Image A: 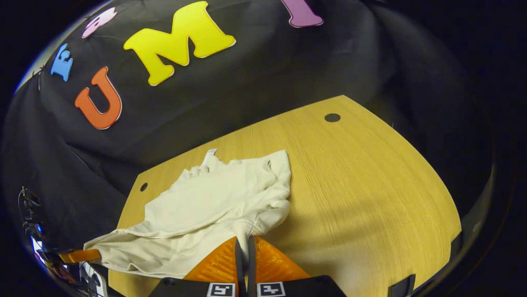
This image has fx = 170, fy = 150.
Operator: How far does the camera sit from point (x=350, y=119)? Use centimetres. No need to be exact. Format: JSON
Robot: {"value_cm": 49}
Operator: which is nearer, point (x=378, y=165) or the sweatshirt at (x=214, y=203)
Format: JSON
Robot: {"value": "point (x=378, y=165)"}
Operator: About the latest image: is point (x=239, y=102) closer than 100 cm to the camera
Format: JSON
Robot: {"value": true}
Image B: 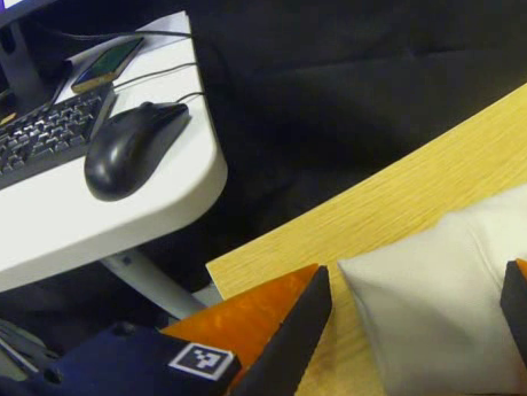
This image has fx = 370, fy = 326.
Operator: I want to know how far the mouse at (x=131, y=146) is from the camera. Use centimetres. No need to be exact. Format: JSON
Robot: {"value_cm": 26}
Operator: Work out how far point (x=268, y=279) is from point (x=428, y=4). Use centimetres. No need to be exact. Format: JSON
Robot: {"value_cm": 59}
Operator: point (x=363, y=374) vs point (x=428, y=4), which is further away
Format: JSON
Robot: {"value": "point (x=428, y=4)"}
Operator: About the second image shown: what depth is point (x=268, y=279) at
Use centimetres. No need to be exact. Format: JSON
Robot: {"value_cm": 21}
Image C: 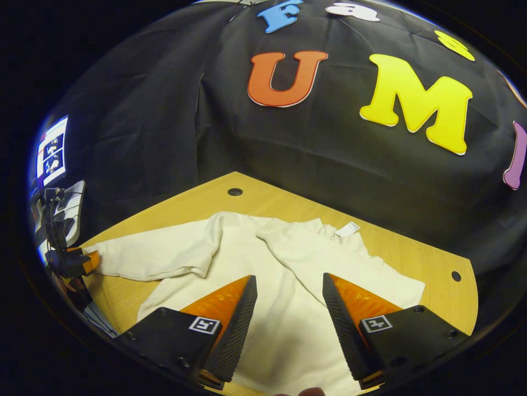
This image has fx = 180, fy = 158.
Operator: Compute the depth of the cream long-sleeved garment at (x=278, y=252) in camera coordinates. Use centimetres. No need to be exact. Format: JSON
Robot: {"value_cm": 39}
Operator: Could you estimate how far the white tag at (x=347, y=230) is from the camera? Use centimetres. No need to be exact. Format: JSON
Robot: {"value_cm": 48}
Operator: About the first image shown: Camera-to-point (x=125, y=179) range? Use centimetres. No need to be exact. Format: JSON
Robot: {"value_cm": 71}
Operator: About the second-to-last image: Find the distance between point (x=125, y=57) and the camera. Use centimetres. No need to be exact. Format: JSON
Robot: {"value_cm": 49}
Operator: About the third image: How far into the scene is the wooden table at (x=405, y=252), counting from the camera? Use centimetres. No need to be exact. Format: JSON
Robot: {"value_cm": 38}
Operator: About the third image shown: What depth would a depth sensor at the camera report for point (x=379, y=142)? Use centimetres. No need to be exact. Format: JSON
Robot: {"value_cm": 43}
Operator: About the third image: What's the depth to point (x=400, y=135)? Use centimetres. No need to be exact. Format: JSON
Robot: {"value_cm": 38}
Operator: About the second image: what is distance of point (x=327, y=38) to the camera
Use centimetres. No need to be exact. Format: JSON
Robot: {"value_cm": 59}
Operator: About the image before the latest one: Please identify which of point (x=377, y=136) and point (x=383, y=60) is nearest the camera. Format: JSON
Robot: {"value": "point (x=383, y=60)"}
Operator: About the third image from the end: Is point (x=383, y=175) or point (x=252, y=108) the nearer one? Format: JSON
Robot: {"value": "point (x=383, y=175)"}
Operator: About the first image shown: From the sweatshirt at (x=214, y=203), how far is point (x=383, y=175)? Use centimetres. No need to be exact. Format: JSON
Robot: {"value_cm": 43}
